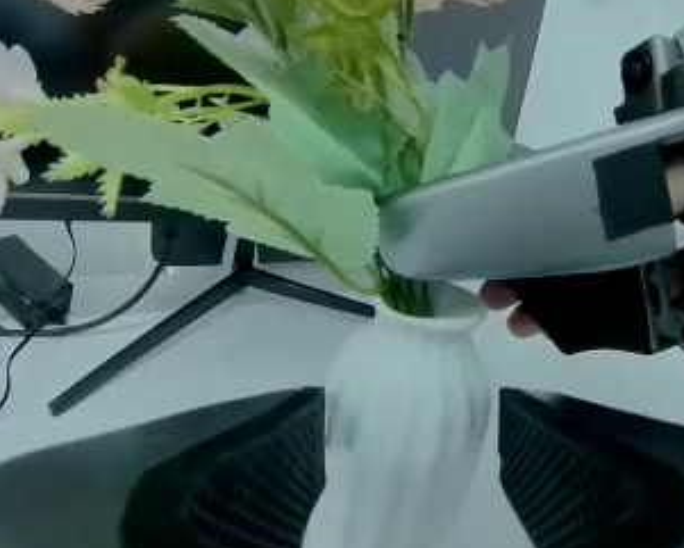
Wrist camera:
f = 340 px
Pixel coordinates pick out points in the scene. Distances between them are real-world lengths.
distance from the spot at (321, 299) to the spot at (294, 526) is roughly 274 mm
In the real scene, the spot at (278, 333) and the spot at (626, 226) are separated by 279 mm, point to point.
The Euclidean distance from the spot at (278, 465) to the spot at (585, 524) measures 69 mm.
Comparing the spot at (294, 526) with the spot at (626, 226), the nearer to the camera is the spot at (626, 226).
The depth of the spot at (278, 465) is 77 mm.
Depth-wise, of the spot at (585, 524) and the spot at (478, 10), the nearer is the spot at (585, 524).
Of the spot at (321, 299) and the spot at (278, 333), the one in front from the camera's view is the spot at (278, 333).
